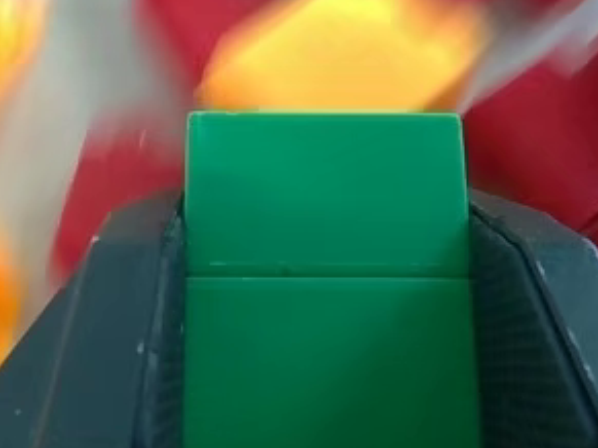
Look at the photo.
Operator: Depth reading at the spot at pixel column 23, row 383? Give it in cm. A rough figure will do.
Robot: approx. 6 cm
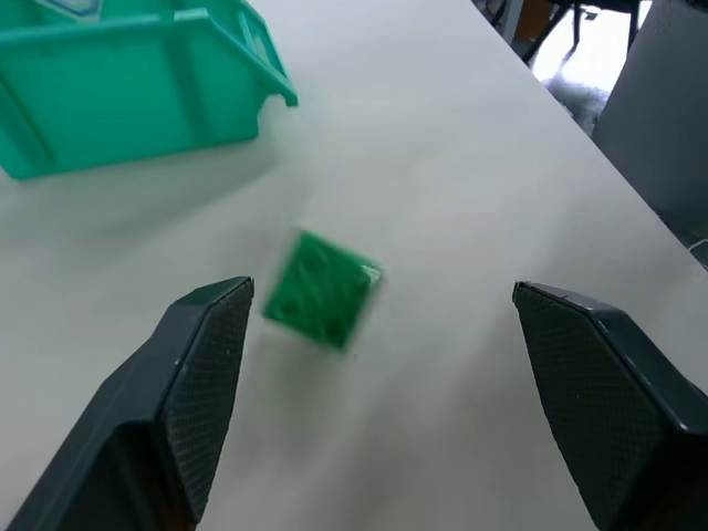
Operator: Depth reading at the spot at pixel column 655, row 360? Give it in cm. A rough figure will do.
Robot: approx. 7 cm
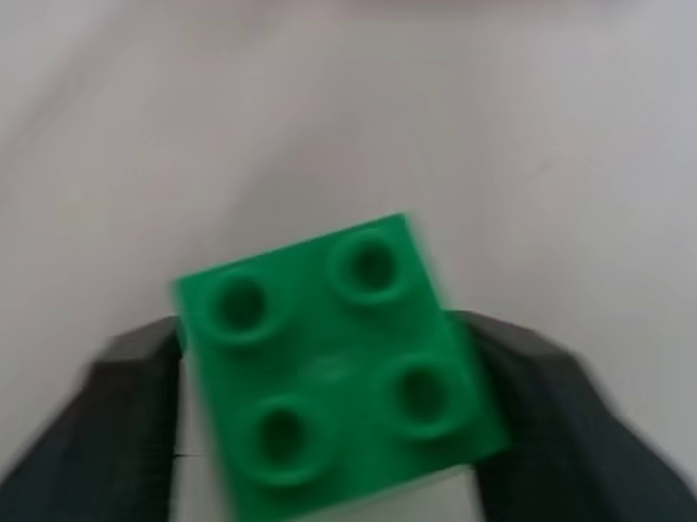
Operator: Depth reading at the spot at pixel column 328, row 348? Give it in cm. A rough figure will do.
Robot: approx. 9 cm
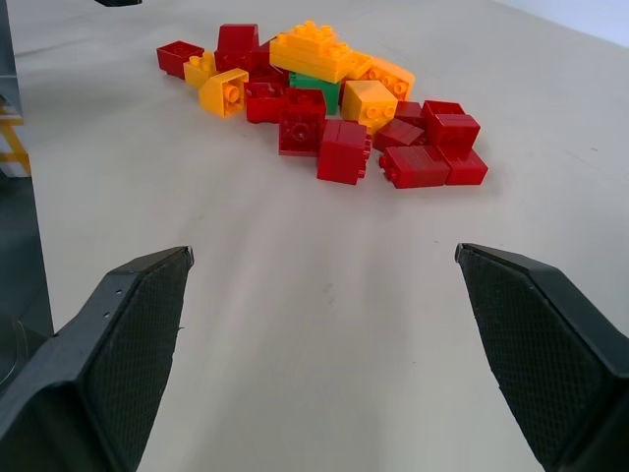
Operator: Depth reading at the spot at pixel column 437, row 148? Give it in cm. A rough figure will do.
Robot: approx. 28 cm
